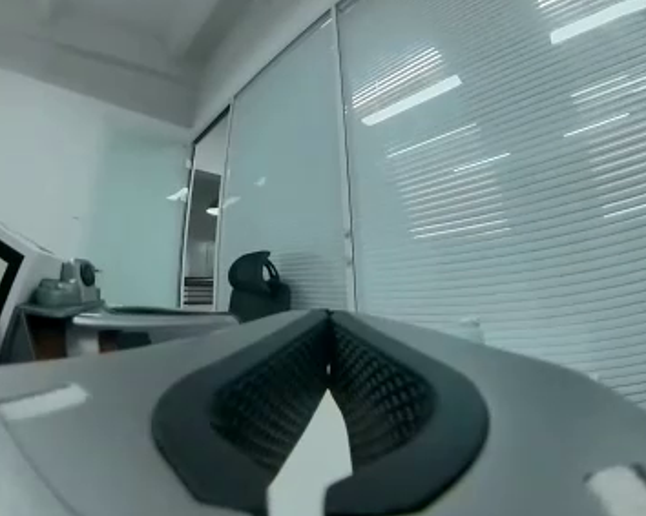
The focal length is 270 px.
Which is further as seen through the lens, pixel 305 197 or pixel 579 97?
pixel 305 197

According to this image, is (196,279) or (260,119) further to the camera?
(196,279)

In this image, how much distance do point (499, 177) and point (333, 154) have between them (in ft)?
2.077

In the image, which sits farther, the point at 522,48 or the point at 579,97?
the point at 522,48

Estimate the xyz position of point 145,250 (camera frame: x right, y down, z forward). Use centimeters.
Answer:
(-152.5, 0.7, 218.4)

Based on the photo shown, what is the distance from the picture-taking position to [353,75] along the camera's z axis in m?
0.959

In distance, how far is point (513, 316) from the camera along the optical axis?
0.622 meters

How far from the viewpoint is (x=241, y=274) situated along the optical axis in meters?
1.190

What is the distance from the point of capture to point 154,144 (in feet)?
7.246

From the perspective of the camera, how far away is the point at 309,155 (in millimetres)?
1140

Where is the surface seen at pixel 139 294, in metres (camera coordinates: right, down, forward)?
(-1.526, 0.377, 2.151)

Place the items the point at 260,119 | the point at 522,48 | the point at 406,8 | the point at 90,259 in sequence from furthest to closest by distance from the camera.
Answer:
1. the point at 90,259
2. the point at 260,119
3. the point at 406,8
4. the point at 522,48

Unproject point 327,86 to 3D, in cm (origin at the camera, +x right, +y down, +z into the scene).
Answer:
(1.8, -75.7, 106.1)

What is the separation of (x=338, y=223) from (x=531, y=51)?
842mm

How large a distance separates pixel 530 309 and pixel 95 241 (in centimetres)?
268.6

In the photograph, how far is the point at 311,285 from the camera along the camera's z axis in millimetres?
1126

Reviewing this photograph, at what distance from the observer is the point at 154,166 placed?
7.272ft

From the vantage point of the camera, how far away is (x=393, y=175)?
85.3 cm

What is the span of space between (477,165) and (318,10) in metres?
1.275

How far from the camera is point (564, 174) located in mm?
503

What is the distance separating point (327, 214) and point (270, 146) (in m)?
0.597

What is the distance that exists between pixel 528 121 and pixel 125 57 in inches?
130.40

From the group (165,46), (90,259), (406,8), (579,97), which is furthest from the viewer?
(165,46)
